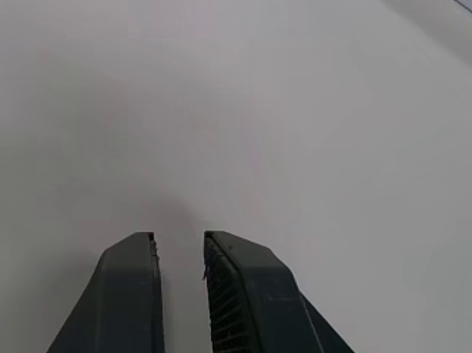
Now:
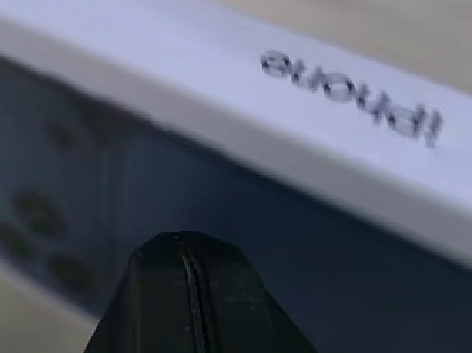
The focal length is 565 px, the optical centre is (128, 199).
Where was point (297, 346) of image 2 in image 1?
on the gripper
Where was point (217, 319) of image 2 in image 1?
on the gripper
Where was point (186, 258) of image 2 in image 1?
on the gripper
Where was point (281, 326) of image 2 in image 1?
on the gripper
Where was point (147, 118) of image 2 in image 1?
out of view
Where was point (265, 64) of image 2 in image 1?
out of view
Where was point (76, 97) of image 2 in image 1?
out of view
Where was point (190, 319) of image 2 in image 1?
on the gripper
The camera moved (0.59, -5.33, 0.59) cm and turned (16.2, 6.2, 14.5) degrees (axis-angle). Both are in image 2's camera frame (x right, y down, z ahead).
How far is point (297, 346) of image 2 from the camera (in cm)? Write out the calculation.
In image 1: it moves with the camera, so can't triangulate
Depth ≈ 6.5 cm
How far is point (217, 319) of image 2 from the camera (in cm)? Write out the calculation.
In image 1: it moves with the camera, so can't triangulate
Depth ≈ 6.6 cm
